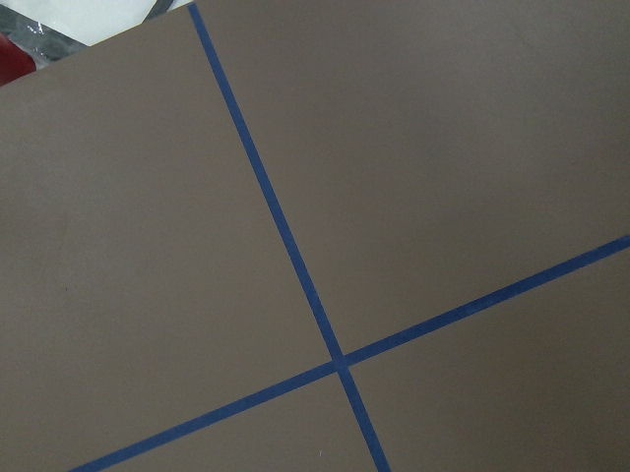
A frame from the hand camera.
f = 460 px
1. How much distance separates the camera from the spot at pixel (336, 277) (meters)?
0.401 meters
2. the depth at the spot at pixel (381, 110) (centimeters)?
42.9 centimeters
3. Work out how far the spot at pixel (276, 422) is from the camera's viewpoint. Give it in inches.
15.0 inches
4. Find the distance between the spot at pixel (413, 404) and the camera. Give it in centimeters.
37.3 centimeters
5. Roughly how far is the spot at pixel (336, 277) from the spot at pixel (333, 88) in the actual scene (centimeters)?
18.2 centimeters
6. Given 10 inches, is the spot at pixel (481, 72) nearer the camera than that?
No
